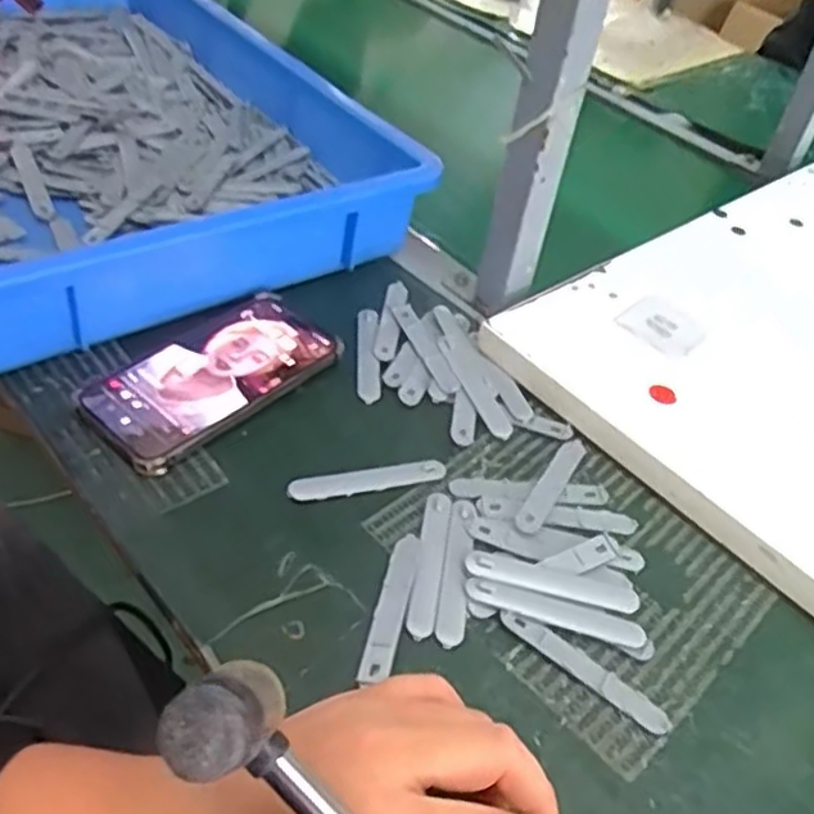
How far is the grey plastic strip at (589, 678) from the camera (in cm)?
41.5
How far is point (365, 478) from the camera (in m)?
0.483
